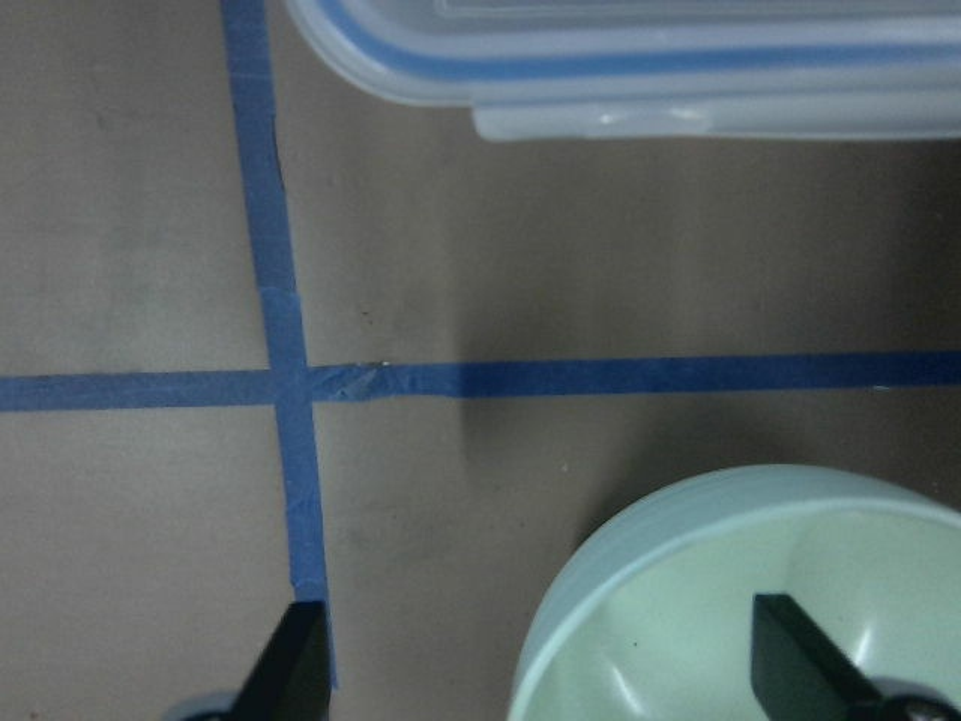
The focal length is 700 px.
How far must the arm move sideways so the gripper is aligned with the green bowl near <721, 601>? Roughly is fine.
Just about 6 centimetres to the right.
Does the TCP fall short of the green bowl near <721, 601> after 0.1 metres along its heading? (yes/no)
No
